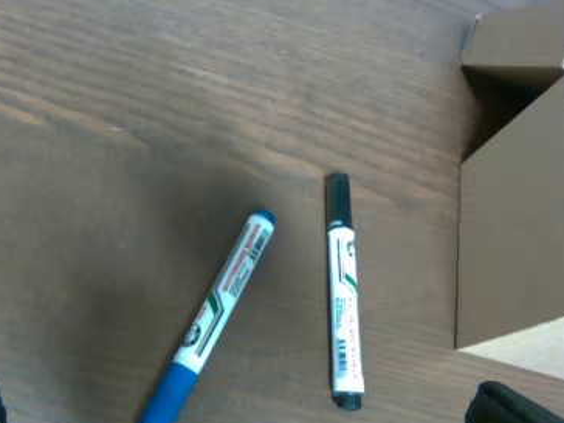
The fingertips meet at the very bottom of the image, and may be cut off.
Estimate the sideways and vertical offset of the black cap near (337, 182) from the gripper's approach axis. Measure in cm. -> right 6.6; down 3.9
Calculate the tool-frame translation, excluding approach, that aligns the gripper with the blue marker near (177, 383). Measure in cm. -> left 2.6; down 10.4
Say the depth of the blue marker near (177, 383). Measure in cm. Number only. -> 24.6
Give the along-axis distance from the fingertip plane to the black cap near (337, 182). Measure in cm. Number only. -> 22.6
